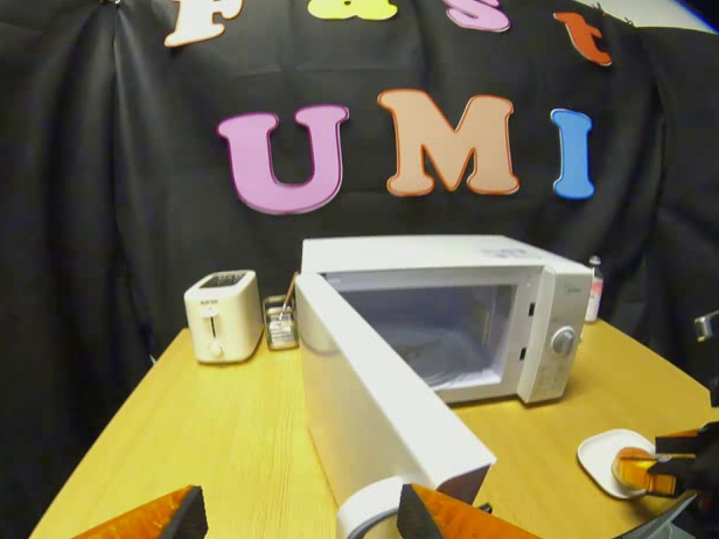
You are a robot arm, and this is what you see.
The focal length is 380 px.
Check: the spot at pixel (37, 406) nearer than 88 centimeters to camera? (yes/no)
Yes.
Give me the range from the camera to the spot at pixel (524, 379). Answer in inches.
19.3 inches.
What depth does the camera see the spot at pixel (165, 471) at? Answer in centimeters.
34.0 centimeters.
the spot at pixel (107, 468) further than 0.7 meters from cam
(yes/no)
No.
